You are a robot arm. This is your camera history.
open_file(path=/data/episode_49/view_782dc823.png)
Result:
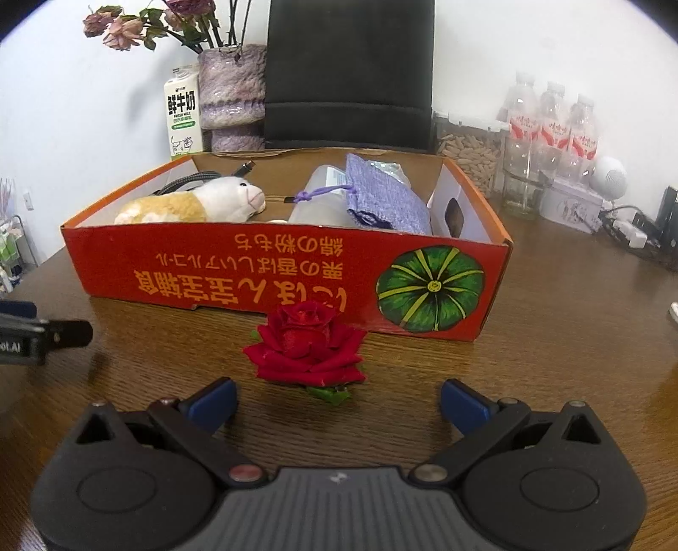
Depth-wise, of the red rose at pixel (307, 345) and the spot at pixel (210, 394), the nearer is the spot at pixel (210, 394).
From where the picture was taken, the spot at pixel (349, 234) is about 15 centimeters away.
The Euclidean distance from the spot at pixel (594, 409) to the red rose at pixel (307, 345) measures 18 centimeters.
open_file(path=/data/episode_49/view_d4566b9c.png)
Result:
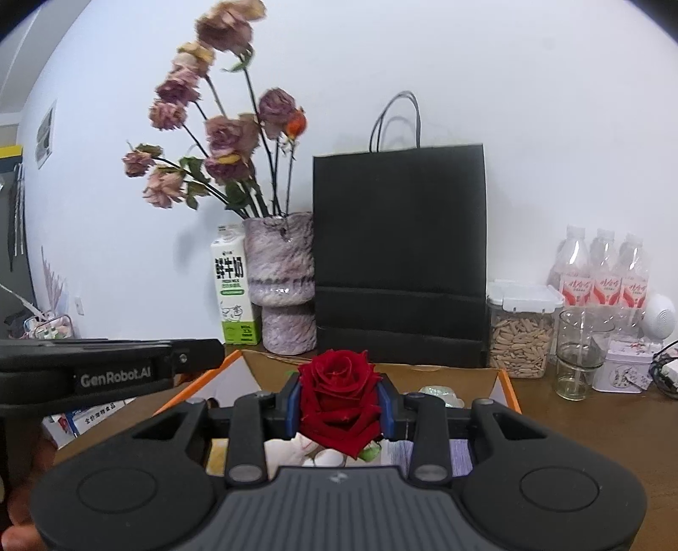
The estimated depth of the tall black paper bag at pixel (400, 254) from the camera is 43 centimeters.
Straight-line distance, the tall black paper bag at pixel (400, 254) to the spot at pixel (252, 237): 24 centimeters.
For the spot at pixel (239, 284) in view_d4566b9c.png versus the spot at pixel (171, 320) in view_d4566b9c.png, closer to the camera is the spot at pixel (239, 284) in view_d4566b9c.png.
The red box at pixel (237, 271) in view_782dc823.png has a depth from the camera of 18 centimeters.
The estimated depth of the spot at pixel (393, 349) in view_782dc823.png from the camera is 19 centimeters.
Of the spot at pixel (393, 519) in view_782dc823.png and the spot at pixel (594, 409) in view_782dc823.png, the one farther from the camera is the spot at pixel (594, 409) in view_782dc823.png.
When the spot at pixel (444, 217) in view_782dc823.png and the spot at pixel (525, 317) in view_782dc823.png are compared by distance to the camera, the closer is the spot at pixel (525, 317) in view_782dc823.png.
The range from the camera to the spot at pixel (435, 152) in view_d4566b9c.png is 36 centimeters.
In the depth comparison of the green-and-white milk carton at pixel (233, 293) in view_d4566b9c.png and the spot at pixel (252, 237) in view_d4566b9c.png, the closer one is the spot at pixel (252, 237) in view_d4566b9c.png.
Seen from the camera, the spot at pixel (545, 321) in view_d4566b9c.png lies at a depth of 37 centimeters.
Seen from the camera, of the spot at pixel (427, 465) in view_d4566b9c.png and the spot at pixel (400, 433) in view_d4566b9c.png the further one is the spot at pixel (400, 433) in view_d4566b9c.png.
